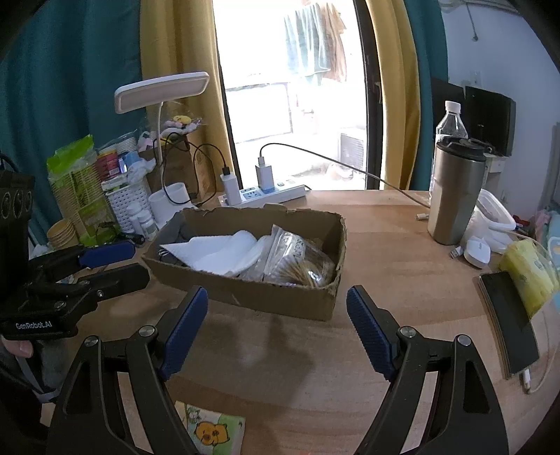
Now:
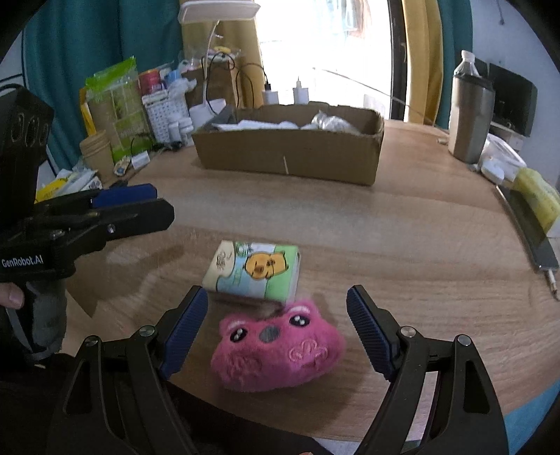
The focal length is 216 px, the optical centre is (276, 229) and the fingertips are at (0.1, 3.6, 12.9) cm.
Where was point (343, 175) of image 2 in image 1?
[297, 314]
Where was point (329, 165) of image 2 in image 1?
[281, 306]
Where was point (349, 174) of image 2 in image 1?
[303, 314]
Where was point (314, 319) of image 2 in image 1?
out of view
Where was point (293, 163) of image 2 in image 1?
[243, 300]
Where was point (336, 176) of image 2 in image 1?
[290, 313]
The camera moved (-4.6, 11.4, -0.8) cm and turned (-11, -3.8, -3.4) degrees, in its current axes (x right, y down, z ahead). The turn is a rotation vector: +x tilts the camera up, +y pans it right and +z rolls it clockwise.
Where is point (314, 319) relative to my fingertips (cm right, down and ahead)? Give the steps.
Same point in image 1: out of view, so can't triangulate
Depth ≈ 11.7 cm
Right of the camera ≈ 2.2 cm
Down from the camera ≈ 5.3 cm
From the fingertips = (right, down, depth) − fingertips = (2.2, 5.3, 11.7) − (0.1, 3.6, 12.9) = (2.1, 1.7, -1.2) cm
Between the fingers? maybe
